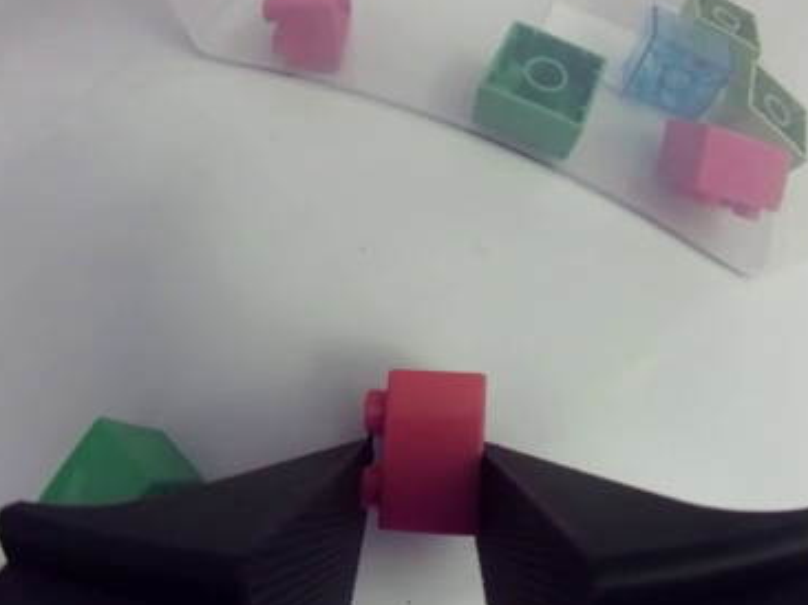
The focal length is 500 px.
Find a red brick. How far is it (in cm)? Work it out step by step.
Pixel: (429, 453)
Endpoints: (419, 533), (427, 372)
Apparent size = √((427 - 419)² + (533 - 372)²) = 161 px
Actual size ≈ 3.3 cm
Distance from the camera = focal length · actual size / apparent size = 500 · 3.3 / 161 = 10.2 cm
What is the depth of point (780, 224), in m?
0.113
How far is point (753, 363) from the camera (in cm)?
13.6
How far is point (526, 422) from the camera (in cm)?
12.7
